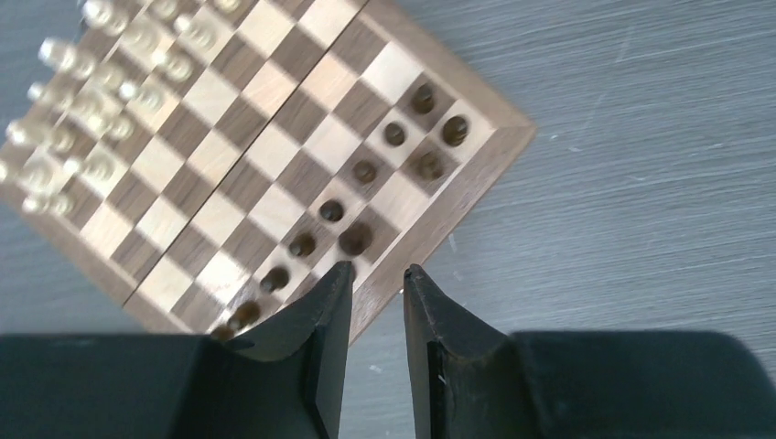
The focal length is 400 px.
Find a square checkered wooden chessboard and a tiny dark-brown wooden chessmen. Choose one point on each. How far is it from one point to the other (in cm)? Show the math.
Square checkered wooden chessboard: pixel (274, 146), depth ≈ 27.2 cm
Tiny dark-brown wooden chessmen: pixel (355, 240), depth ≈ 27.2 cm
Offset in the image plane ≈ 8.5 cm
Depth offset = 27.2 - 27.2 = 0.0 cm
Total distance = √(offset in the image plane² + depth offset²) = √(8.5² + 0.0²) = 8.5 cm
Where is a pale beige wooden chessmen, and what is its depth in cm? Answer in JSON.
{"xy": [101, 119], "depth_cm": 27.9}
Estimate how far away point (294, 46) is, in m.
0.267
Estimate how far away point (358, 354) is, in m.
0.304
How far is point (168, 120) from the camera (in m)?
0.275
